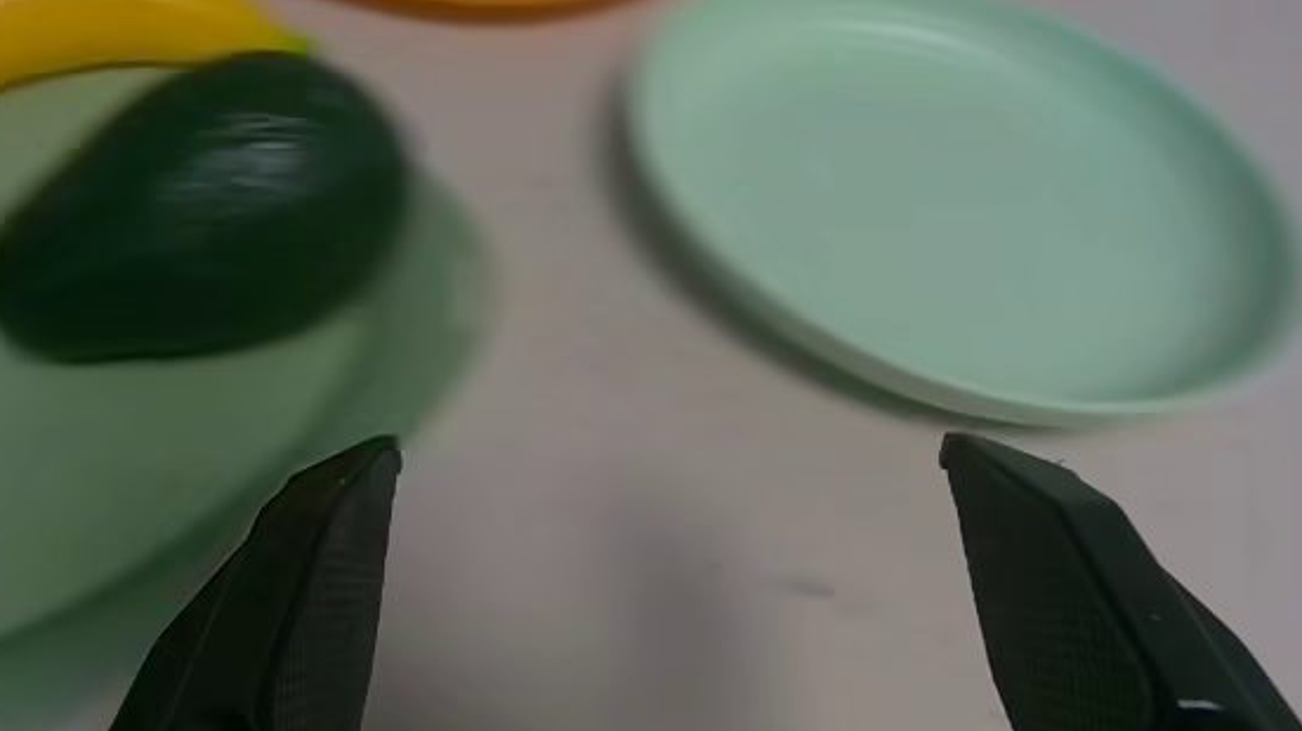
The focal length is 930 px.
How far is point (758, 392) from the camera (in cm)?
23.6
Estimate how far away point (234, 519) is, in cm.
19.1
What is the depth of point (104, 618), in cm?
17.5
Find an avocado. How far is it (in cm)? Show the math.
Position in the image: (211, 203)
Edges: (54, 359), (364, 94)
Apparent span = sqrt((364 - 54)^2 + (359 - 94)^2) = 408 px
Real span ≈ 9.2 cm
Depth = focal length * real span / apparent span = 930 * 9.2 / 408 = 21.0 cm
